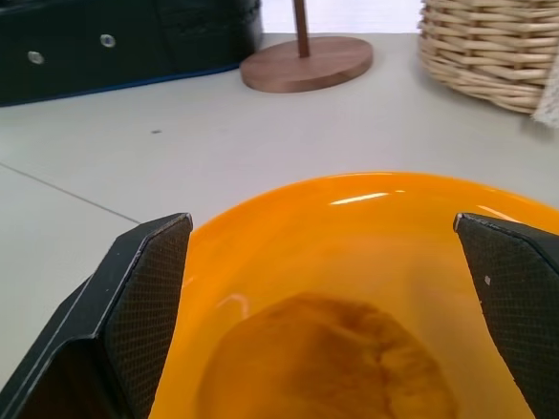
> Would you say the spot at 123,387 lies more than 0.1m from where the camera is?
Nope.
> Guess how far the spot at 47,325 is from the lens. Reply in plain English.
The estimated depth of the spot at 47,325 from the camera is 5.9cm.
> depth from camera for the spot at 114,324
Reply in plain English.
Looking through the camera, the spot at 114,324 is about 6.0cm away.
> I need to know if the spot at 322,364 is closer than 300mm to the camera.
Yep.
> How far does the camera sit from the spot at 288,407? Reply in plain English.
The z-distance from the camera to the spot at 288,407 is 11.5cm.
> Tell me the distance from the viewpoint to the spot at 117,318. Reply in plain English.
The range from the camera to the spot at 117,318 is 6.1cm.
